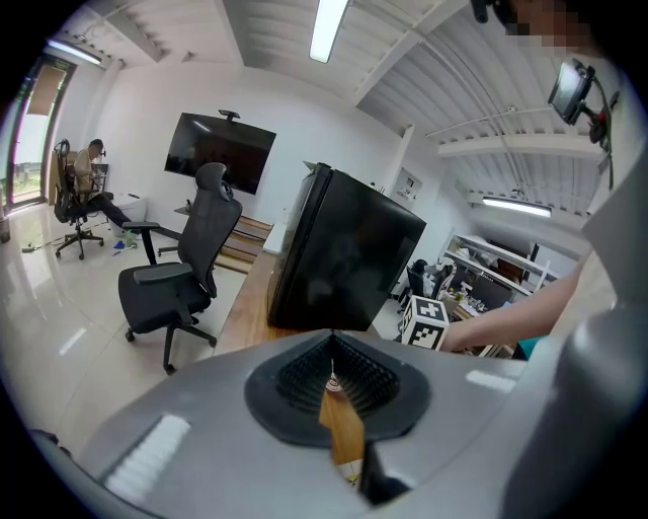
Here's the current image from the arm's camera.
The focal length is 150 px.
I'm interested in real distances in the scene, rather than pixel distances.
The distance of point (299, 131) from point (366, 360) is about two hundred twenty-five centimetres.
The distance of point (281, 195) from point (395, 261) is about one hundred seventy-eight centimetres.
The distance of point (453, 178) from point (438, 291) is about two hundred fifty-two centimetres.
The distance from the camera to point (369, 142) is one hundred eighty centimetres.
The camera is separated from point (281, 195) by one hundred eighty-three centimetres.
